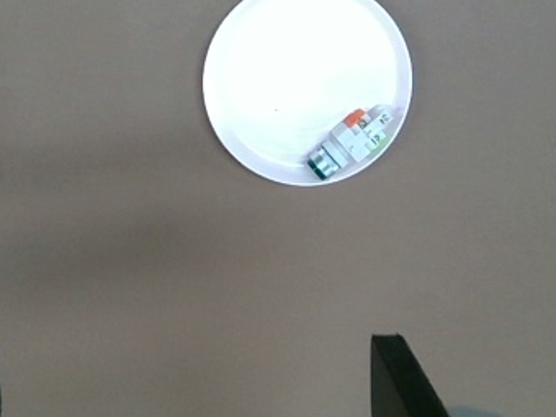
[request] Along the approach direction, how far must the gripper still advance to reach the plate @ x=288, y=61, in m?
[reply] 0.417 m
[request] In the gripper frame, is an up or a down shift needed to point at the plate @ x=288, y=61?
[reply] Up
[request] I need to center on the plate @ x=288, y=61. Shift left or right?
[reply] Right
